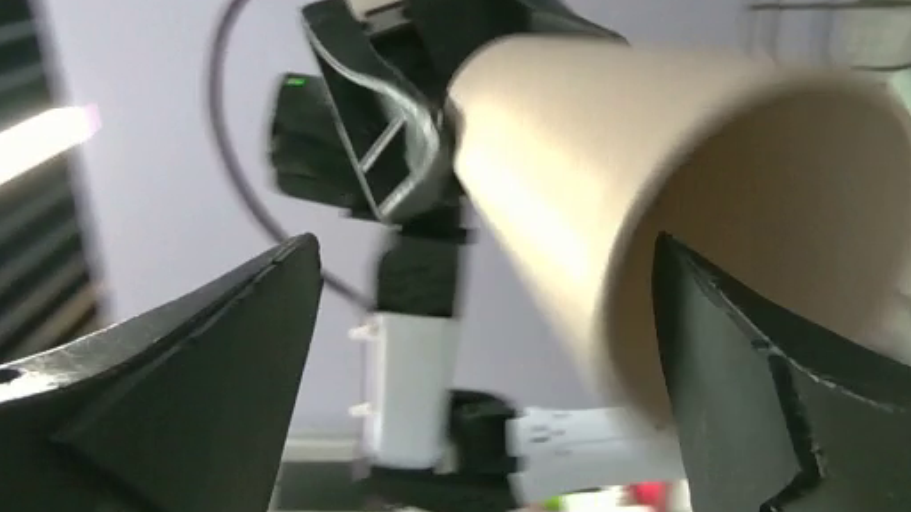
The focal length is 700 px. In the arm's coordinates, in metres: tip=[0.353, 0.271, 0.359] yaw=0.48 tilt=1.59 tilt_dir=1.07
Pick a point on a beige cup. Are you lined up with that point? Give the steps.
Beige cup: at (598, 146)
Going straight down, the gripper lands at: (555, 250)
Offset right in the picture ≈ 0.022 m
Offset up in the picture ≈ -0.006 m, after correcting for the viewing angle (in raw pixels, the point is above the landing spot)
Picture right, in the arm's axes = (cos(yaw), sin(yaw)) = (cos(0.48), sin(0.48)) = (0.887, 0.462)
Picture up, in the arm's axes = (-sin(yaw), cos(yaw)) = (-0.462, 0.887)
Move = offset right × picture right + offset up × picture up = 0.022 × (0.887, 0.462) + (-0.006) × (-0.462, 0.887) = (0.022, 0.005) m
Goal = tip + move = (0.353, 0.271) + (0.022, 0.005) = (0.375, 0.276) m
Length of the move = √(0.022² + 0.005²) = 0.023 m
Lined up (within 0.02 m)? 0.023 ≥ 0.02, so no
